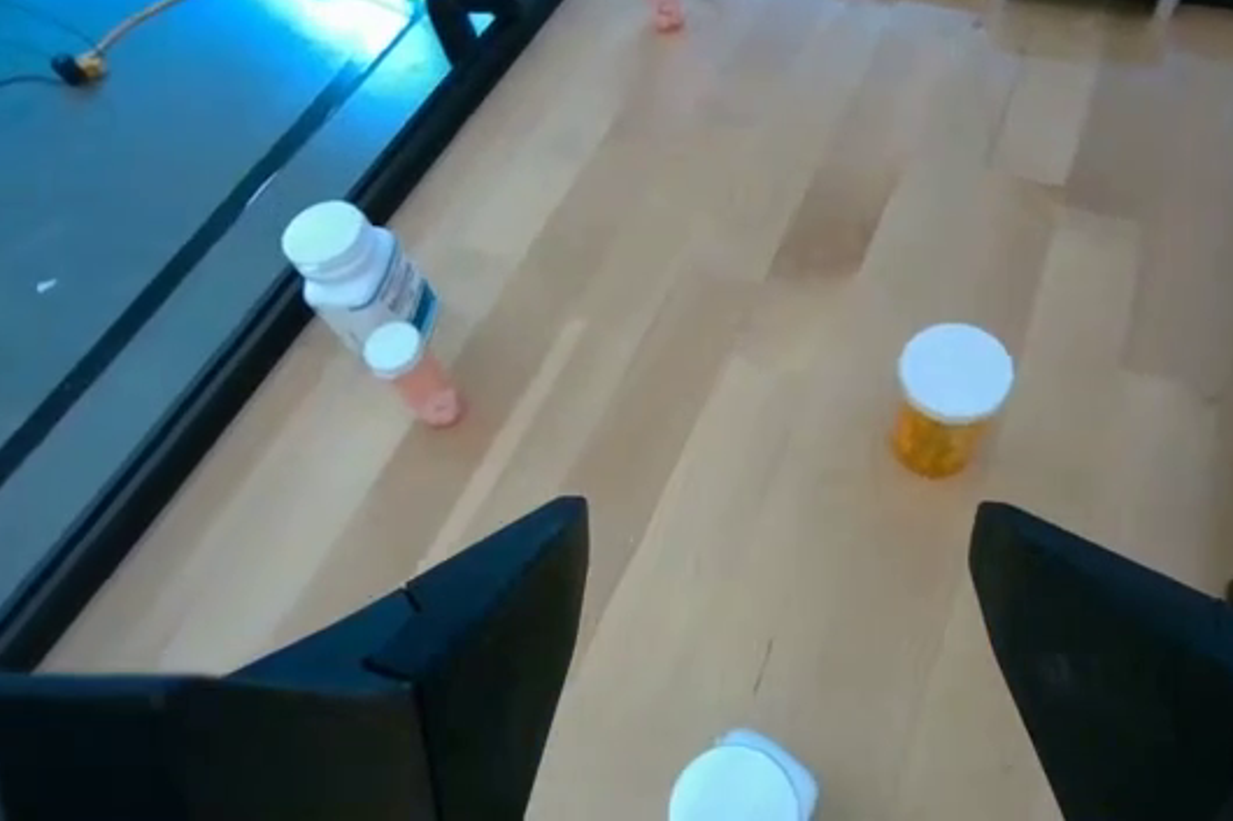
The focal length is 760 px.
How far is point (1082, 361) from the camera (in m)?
0.38
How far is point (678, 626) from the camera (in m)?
0.33
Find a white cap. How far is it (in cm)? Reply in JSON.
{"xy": [952, 363], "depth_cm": 30.8}
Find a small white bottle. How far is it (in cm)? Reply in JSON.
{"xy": [368, 289], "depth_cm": 36.7}
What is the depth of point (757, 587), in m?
0.34
